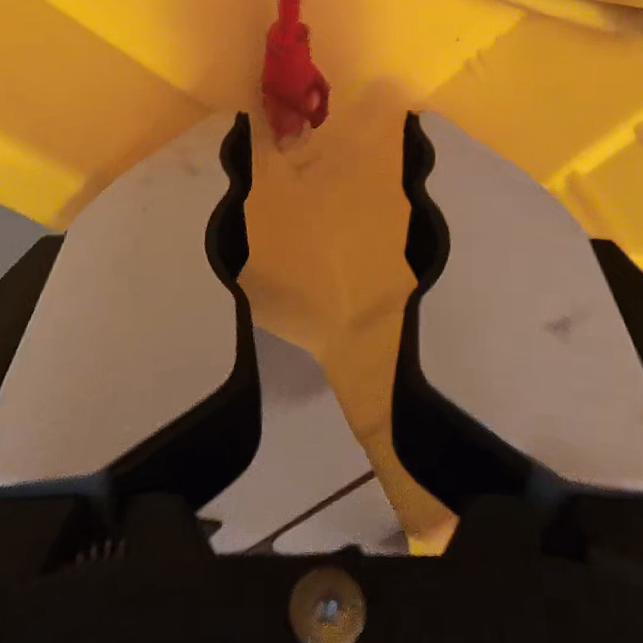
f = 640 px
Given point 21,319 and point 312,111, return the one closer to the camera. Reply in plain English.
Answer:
Between point 21,319 and point 312,111, the one more in the foreground is point 21,319.
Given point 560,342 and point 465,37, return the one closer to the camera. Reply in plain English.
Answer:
Between point 560,342 and point 465,37, the one more in the foreground is point 560,342.
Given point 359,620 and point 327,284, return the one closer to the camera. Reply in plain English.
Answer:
Between point 359,620 and point 327,284, the one more in the foreground is point 359,620.
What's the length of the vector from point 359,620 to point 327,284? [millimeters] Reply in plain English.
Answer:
The distance separating point 359,620 and point 327,284 is roughly 124 millimeters.
